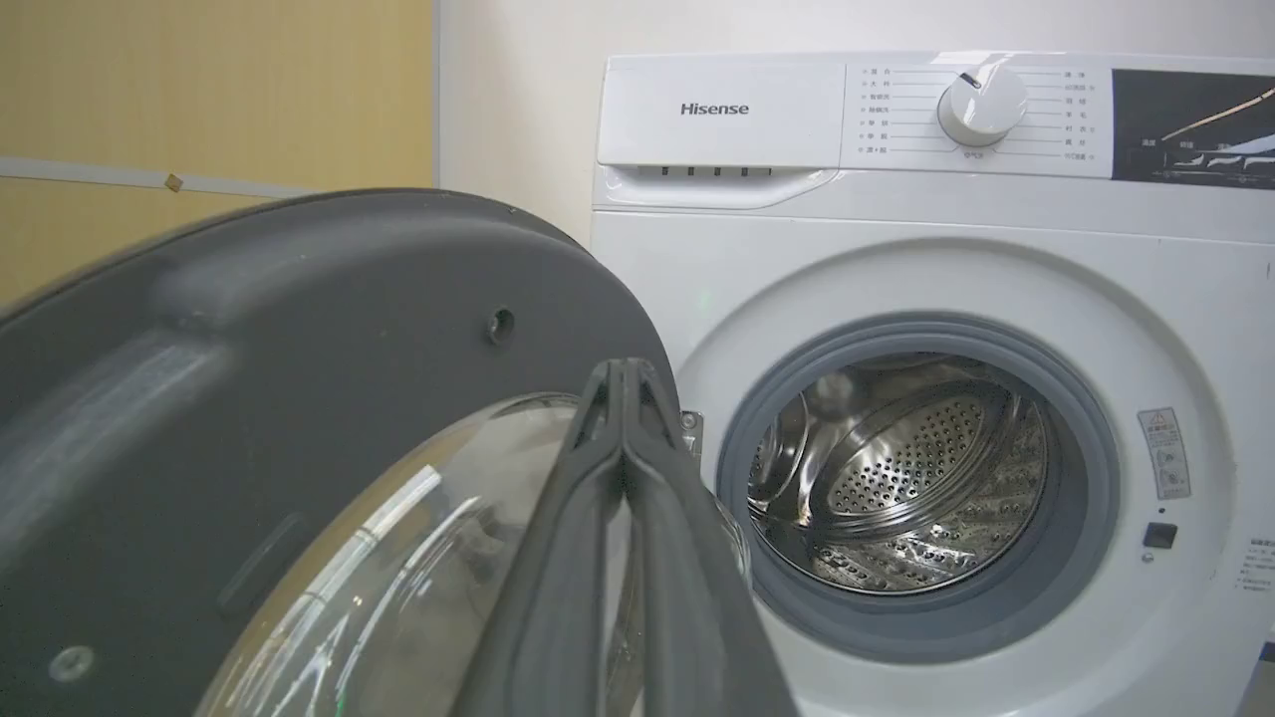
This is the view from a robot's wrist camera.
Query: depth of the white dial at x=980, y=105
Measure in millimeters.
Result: Maybe 353 mm.
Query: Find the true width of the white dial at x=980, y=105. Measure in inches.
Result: Somewhere near 2.5 in.
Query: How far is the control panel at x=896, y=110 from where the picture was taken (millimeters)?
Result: It's roughly 376 mm from the lens.
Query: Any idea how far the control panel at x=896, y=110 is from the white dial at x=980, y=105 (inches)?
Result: About 2.3 in apart.
